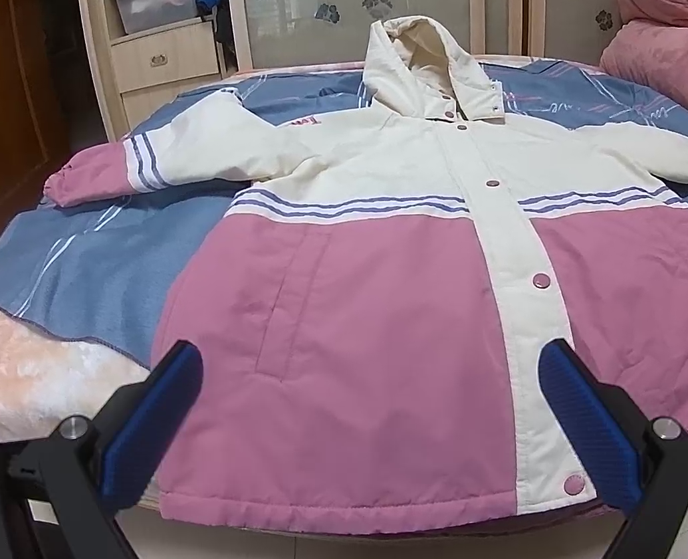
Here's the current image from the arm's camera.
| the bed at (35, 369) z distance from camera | 29.4 centimetres. |
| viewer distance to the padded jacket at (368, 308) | 29.1 centimetres. |
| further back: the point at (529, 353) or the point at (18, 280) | The point at (18, 280). |
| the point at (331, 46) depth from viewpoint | 115.9 centimetres. |
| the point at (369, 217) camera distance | 37.8 centimetres. |
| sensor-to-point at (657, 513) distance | 4.5 centimetres. |
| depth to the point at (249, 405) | 25.8 centimetres. |
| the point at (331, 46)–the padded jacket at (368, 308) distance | 115.7 centimetres. |
